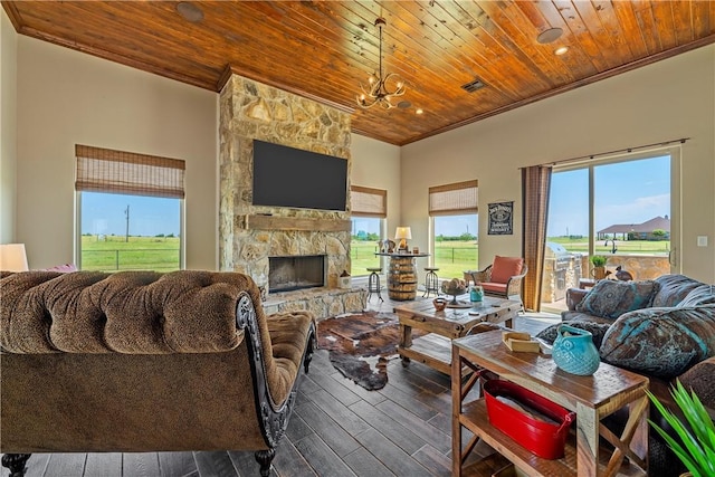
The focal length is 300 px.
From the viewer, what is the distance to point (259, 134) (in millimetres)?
4133

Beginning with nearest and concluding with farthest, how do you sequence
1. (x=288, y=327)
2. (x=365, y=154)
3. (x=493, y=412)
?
(x=493, y=412)
(x=288, y=327)
(x=365, y=154)

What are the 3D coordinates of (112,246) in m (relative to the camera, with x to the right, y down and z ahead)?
(-3.09, 0.10, 3.77)

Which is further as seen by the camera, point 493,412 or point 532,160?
point 532,160

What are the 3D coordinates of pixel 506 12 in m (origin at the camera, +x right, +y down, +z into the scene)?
(1.41, -2.14, 2.84)

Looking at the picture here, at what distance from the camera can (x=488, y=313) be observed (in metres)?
2.59

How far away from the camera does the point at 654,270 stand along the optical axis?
3820 millimetres

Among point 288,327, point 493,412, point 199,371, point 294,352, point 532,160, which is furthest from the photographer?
point 532,160

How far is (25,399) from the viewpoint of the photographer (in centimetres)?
108

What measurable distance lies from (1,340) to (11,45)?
382 cm

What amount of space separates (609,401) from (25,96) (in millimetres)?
5278

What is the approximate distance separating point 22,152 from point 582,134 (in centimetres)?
680

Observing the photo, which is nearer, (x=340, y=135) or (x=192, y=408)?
(x=192, y=408)

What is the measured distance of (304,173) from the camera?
4520 millimetres

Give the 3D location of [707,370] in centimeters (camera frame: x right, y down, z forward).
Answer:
(125, 47, 107)

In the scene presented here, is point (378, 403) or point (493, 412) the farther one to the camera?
point (378, 403)

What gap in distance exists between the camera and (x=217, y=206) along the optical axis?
14.3 ft

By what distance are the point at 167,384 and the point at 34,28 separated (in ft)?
14.1

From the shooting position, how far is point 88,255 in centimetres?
362

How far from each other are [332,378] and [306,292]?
2.06 m

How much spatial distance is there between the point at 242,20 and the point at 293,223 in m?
2.38

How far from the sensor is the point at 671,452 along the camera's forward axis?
3.59 ft

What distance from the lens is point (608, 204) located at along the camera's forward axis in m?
4.18
